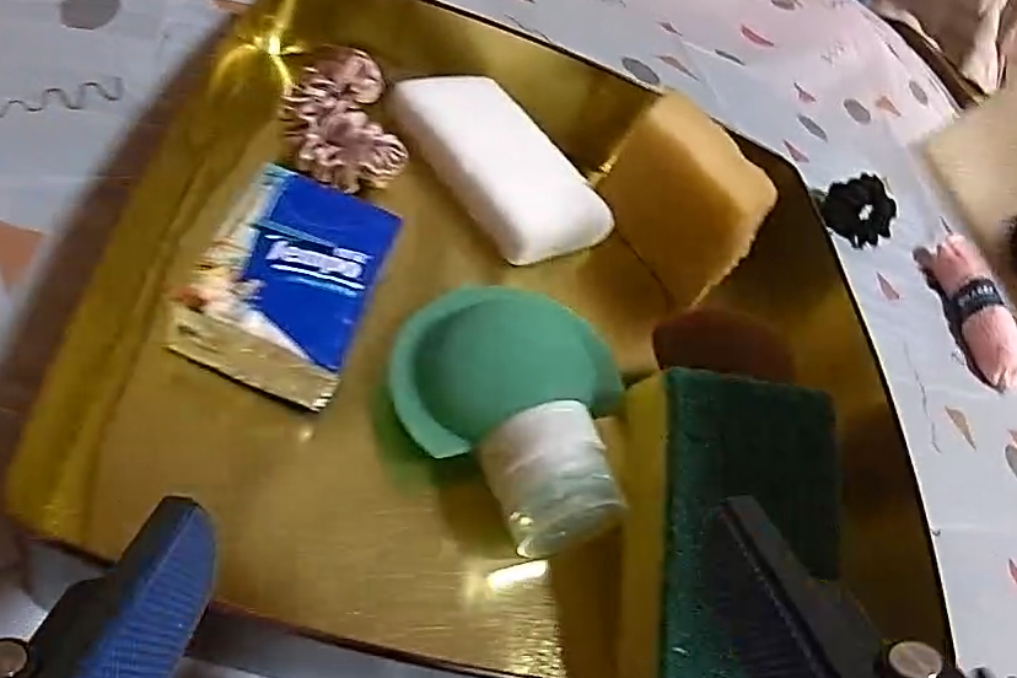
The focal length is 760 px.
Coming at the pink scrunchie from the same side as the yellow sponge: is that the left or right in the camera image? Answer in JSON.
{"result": "right"}

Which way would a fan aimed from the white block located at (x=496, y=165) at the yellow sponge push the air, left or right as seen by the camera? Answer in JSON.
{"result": "right"}

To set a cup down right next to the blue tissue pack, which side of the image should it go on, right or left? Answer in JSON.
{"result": "left"}

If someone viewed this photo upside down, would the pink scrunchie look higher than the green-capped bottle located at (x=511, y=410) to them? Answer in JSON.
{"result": "no"}

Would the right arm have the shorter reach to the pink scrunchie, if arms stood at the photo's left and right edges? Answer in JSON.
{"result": "no"}

